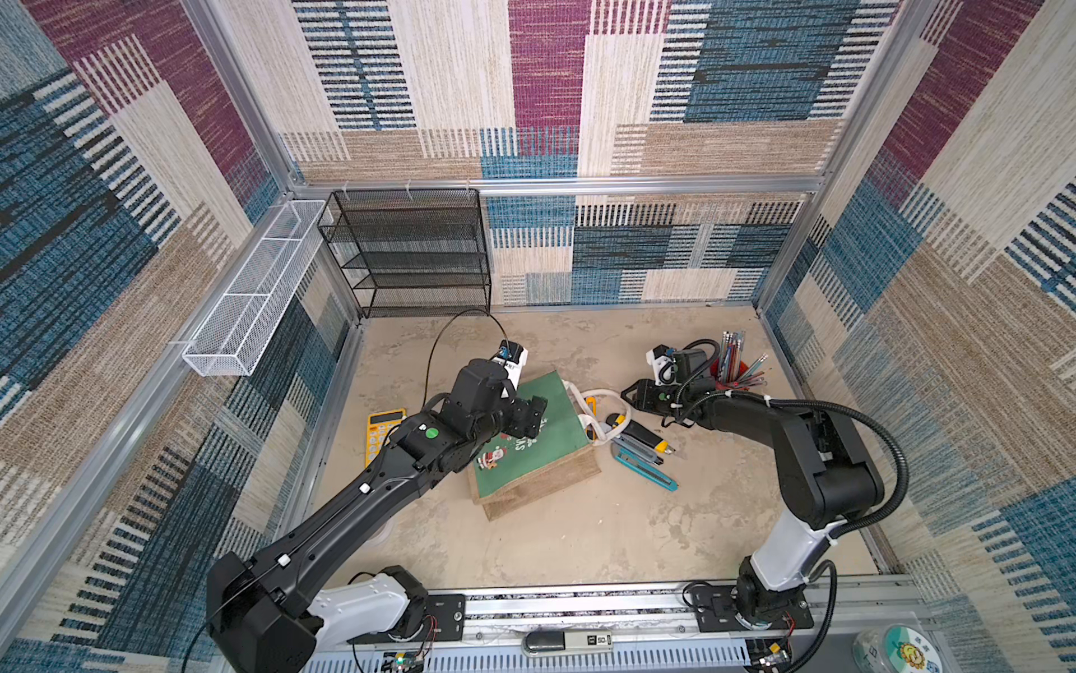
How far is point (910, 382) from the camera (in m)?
0.769
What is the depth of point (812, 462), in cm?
50.2
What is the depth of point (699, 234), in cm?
109.7
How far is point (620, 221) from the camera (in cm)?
106.6
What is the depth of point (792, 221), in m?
1.066
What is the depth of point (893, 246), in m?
0.797
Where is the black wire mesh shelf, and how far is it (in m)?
(399, 252), 1.114 m
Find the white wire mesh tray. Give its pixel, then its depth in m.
(300, 226), 0.937 m
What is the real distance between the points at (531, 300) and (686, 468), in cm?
62.2
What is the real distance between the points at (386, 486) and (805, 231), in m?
1.097
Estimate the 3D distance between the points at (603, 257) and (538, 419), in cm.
61.7
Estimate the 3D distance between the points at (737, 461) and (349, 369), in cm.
98.1
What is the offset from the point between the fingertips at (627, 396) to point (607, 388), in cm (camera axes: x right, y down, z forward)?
-3.6, -1.2, 7.0
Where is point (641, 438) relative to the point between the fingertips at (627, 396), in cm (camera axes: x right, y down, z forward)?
2.8, 9.1, -2.3
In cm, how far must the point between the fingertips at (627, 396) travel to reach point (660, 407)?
11.9
